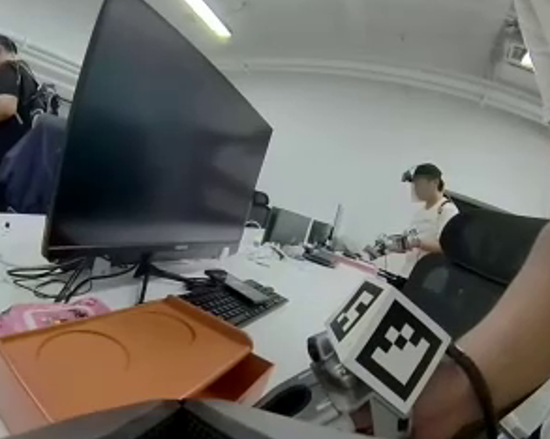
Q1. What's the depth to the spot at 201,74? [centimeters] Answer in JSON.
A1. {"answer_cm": 48.6}

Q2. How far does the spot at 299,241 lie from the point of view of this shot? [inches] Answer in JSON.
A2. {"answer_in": 82.9}

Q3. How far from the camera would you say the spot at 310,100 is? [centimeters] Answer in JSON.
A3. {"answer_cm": 368.4}

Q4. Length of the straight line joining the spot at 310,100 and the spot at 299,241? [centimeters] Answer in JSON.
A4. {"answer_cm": 231.4}

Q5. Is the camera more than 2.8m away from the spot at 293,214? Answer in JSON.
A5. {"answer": false}

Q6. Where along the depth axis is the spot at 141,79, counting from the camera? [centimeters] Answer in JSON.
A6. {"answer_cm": 35.7}

